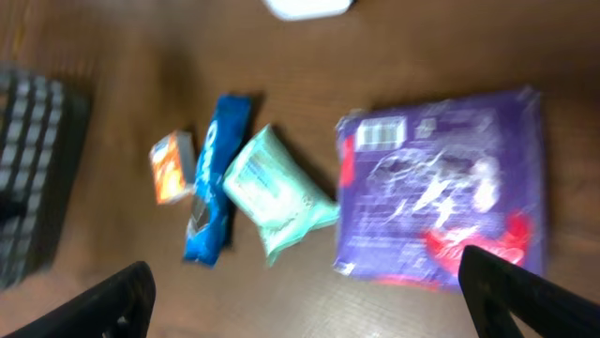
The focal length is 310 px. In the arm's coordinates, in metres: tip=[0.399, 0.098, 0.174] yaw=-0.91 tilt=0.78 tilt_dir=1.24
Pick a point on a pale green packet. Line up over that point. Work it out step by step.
Pale green packet: at (269, 187)
Going straight down, the gripper lands at: (387, 254)
Error right in the image ≈ -0.111 m
Error up in the image ≈ 0.055 m
Image right, in the arm's axes = (cos(yaw), sin(yaw)) = (cos(-0.91), sin(-0.91)) = (0.614, -0.790)
Image up, in the arm's axes = (-sin(yaw), cos(yaw)) = (0.790, 0.614)
Move = error right × image right + error up × image up = -0.111 × (0.614, -0.790) + 0.055 × (0.790, 0.614) = (-0.025, 0.121) m
New position = tip + move = (0.399, 0.098) + (-0.025, 0.121) = (0.374, 0.219) m
Distance to move = √((-0.025)² + 0.121²) = 0.124 m
Lined up before the move (within 0.02 m)? 0.124 ≥ 0.02, so no
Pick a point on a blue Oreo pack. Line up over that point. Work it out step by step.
Blue Oreo pack: at (211, 212)
Going straight down, the gripper lands at: (387, 254)
Error right in the image ≈ -0.186 m
Error up in the image ≈ 0.032 m
Image right, in the arm's axes = (cos(yaw), sin(yaw)) = (cos(-0.91), sin(-0.91)) = (0.614, -0.790)
Image up, in the arm's axes = (-sin(yaw), cos(yaw)) = (0.790, 0.614)
Move = error right × image right + error up × image up = -0.186 × (0.614, -0.790) + 0.032 × (0.790, 0.614) = (-0.089, 0.167) m
New position = tip + move = (0.399, 0.098) + (-0.089, 0.167) = (0.310, 0.265) m
Distance to move = √((-0.089)² + 0.167²) = 0.189 m
Lined up before the move (within 0.02 m)? 0.189 ≥ 0.02, so no
